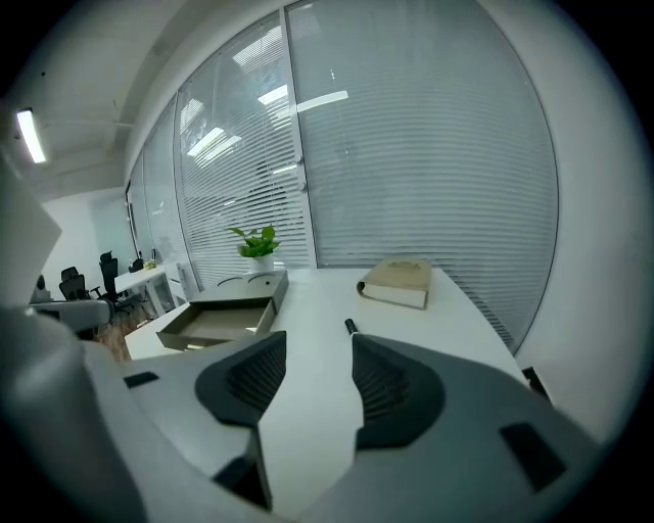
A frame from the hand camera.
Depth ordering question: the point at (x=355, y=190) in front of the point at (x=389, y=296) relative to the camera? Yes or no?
no

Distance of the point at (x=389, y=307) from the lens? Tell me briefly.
Depth: 31.1 cm.

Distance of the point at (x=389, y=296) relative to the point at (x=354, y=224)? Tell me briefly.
About 30.7 cm apart.

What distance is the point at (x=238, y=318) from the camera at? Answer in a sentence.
I'd estimate 32.8 cm.

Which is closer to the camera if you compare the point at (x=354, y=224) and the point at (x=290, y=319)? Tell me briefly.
Closer: the point at (x=290, y=319)

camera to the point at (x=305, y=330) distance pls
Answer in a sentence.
That's 28.1 cm.

